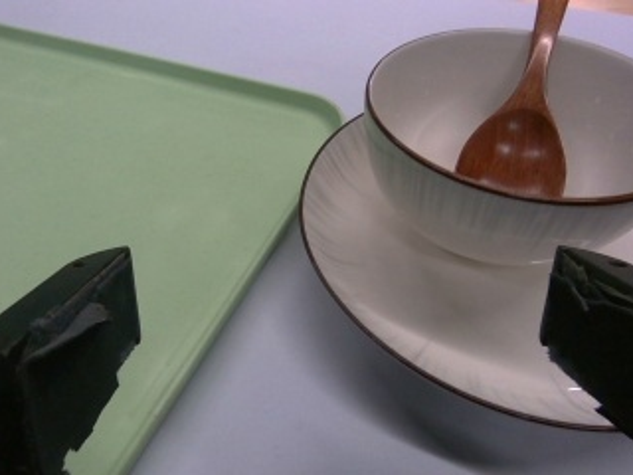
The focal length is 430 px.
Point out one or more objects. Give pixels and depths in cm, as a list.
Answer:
- plate (398, 297): 18.4 cm

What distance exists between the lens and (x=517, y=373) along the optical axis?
162 mm

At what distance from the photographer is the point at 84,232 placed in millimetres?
214

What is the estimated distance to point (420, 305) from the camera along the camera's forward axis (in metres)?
0.182

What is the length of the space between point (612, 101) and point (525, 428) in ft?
0.450

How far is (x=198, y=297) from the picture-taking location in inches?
7.47

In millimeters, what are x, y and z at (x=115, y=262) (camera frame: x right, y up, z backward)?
(-38, -5, -81)

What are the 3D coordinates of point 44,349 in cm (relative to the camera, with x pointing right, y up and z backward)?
(-3.9, -1.6, -6.0)

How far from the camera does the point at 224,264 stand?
0.658 ft

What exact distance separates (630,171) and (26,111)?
346 millimetres

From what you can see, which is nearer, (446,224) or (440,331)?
(446,224)

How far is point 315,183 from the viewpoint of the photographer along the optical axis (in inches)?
7.85

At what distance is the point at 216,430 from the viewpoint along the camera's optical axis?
0.516 feet

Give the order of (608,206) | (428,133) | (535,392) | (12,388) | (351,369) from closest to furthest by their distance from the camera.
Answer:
(12,388) < (608,206) < (535,392) < (351,369) < (428,133)

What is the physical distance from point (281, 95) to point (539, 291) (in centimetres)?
19.1

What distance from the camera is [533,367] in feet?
0.537

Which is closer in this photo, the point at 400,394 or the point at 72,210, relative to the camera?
the point at 400,394

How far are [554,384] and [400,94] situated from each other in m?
0.135
